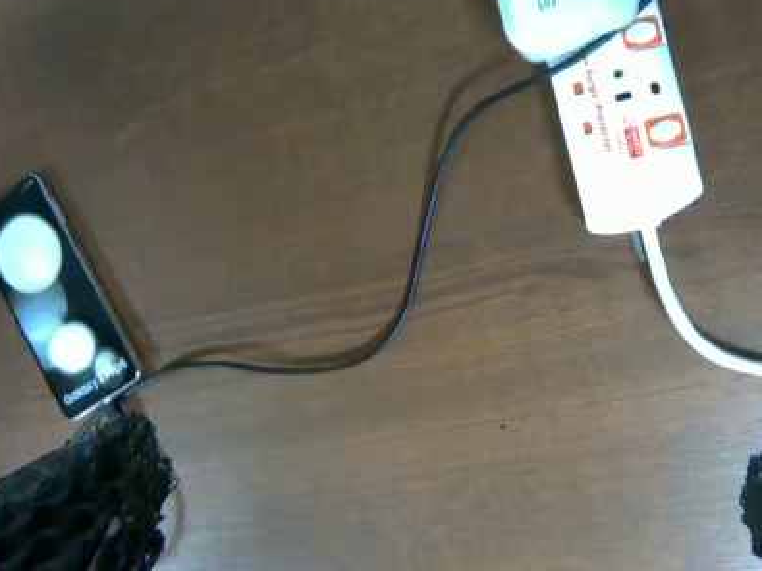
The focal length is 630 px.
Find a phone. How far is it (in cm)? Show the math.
Position in the image: (51, 290)
Edges: (2, 198), (107, 400)
Size in pixels = √((107 − 2)² + (400 − 198)²) = 228 px
Physical size ≈ 16.4 cm
Depth = focal length × physical size / size in pixels = 630 × 16.4 / 228 = 45.3 cm
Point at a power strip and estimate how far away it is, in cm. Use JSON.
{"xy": [616, 91], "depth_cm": 33.9}
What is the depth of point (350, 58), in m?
0.397
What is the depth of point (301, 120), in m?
0.404
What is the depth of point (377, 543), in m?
0.401
